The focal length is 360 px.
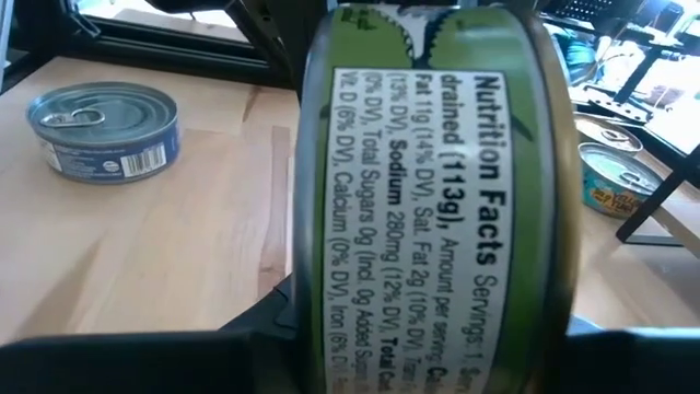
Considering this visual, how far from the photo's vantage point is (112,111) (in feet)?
0.803

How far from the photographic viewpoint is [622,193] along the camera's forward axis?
324 mm

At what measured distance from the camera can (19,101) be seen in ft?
0.933

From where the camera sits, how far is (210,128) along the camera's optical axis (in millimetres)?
312

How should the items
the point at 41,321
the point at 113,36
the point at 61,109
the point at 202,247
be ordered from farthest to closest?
the point at 113,36
the point at 61,109
the point at 202,247
the point at 41,321

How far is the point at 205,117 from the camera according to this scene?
323mm

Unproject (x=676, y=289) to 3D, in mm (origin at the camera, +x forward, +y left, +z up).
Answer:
(277, -251, -72)

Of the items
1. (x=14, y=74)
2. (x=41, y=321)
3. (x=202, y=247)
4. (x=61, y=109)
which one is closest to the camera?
(x=41, y=321)

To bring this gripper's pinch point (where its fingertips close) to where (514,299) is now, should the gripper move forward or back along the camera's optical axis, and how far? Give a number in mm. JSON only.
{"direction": "back", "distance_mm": 62}

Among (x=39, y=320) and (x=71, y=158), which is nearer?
(x=39, y=320)

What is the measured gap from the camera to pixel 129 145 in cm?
22.5

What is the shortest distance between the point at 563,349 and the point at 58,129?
0.923 ft

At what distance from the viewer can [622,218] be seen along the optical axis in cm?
33.6

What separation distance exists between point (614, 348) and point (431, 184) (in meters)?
0.027

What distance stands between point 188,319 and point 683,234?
1.127ft

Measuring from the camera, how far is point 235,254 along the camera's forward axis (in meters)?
0.214

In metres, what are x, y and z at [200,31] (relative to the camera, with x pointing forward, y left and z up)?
(0.401, 0.177, 0.190)

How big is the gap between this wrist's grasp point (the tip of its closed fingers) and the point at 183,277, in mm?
138

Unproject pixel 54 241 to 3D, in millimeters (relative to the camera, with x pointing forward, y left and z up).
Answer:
(194, 167, -24)

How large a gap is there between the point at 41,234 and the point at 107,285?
5.5 centimetres

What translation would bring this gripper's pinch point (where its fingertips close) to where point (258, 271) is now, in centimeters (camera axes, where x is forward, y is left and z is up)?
(9.8, 6.8, -2.5)

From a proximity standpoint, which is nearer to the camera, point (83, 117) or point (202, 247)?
point (202, 247)

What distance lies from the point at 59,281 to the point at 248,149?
15.9 centimetres

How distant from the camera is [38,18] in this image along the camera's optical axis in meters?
0.326

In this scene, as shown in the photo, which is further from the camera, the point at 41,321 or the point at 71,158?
the point at 71,158

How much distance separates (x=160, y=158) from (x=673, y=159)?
0.591m

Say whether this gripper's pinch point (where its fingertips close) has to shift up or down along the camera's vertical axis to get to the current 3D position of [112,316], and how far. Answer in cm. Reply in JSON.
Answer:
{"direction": "down", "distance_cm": 3.9}
